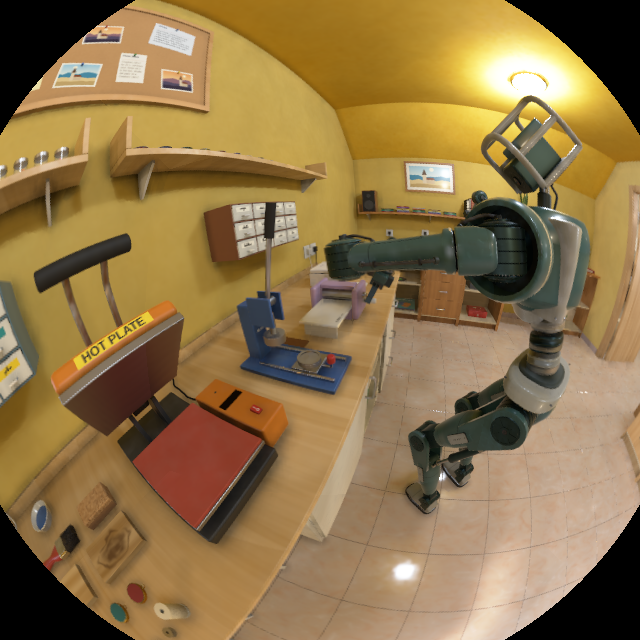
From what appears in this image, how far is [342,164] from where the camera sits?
1.923 meters

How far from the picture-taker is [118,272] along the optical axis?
17.19 inches

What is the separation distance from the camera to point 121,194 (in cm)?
38.0

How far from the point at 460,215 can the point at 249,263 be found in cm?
241.6

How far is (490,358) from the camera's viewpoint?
164.4 centimetres

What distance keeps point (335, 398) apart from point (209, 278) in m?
0.636

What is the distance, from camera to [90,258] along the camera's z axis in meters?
0.149

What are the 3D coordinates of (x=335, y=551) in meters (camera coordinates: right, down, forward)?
(0.069, 1.036, 0.607)

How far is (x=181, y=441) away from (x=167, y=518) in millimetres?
170

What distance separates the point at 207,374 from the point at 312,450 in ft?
1.356

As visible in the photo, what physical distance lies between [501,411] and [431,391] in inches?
48.08

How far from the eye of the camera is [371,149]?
1.990m

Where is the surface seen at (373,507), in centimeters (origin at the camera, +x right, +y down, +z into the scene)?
(26.3, 92.0, 79.8)

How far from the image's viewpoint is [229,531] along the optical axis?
226 mm

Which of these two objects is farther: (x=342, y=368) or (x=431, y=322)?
(x=431, y=322)

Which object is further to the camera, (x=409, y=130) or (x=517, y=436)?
(x=409, y=130)

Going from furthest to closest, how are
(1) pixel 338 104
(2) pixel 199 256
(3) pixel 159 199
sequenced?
1. (1) pixel 338 104
2. (2) pixel 199 256
3. (3) pixel 159 199

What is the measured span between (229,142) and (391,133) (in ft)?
6.452

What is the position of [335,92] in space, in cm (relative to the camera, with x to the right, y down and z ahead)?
(13.4, -197.3, 120.3)

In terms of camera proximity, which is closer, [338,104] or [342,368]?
[342,368]

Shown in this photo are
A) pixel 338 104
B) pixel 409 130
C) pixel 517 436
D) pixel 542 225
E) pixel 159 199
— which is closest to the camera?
pixel 542 225

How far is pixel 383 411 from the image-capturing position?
136.5 centimetres

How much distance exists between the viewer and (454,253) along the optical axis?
287 mm
